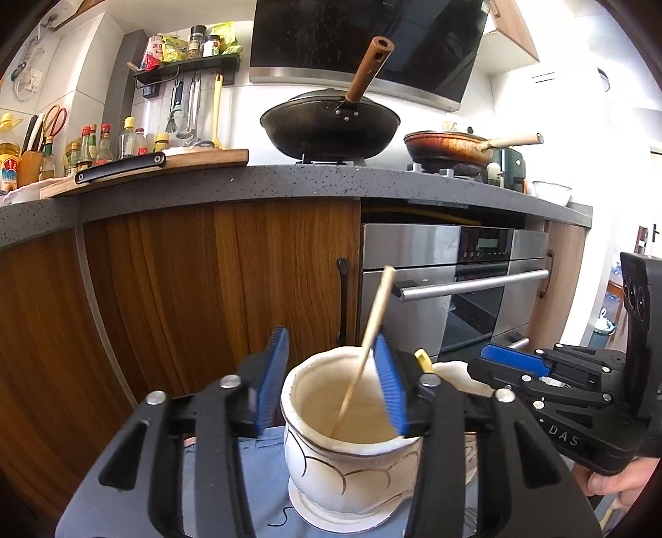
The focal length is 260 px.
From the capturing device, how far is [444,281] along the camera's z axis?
0.455 metres

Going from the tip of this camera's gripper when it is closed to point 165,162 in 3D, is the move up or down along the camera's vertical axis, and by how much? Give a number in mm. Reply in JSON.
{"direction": "up", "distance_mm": 154}

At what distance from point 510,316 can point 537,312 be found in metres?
0.175

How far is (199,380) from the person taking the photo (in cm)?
38.8

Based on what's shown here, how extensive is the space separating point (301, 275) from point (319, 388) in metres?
0.244

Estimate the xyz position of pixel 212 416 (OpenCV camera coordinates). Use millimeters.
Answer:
(-34, 43, 61)

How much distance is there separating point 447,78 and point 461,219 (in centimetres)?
77.3

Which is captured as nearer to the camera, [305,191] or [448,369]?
[448,369]

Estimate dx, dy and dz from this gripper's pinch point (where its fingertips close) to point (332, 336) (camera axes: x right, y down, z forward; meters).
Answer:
(0.007, 0.075, 0.293)

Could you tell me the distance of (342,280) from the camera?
0.377 meters

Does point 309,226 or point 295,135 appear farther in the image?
point 295,135

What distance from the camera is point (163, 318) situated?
1.123 ft

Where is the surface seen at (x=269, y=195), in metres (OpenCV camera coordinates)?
(-0.075, -0.097, 0.309)

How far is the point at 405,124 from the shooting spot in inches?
35.50

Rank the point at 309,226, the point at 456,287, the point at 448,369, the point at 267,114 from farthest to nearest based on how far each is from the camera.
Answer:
the point at 267,114, the point at 456,287, the point at 309,226, the point at 448,369

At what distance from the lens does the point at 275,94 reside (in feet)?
2.463

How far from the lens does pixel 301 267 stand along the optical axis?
377 mm

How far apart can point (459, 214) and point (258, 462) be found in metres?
0.561

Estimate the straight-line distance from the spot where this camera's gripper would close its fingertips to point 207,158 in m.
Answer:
0.245

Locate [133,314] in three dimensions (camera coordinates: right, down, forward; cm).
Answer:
(-32.2, 7.1, 32.6)

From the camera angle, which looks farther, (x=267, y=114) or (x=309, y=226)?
(x=267, y=114)

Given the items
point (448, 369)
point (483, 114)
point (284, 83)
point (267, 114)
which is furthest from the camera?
point (483, 114)

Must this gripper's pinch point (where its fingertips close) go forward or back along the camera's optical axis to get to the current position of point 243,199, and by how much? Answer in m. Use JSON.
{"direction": "forward", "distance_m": 0.172}

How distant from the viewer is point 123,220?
0.929ft

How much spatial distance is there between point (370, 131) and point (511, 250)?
0.430m

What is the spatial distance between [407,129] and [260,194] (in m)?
0.886

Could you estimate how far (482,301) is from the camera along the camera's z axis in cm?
50.6
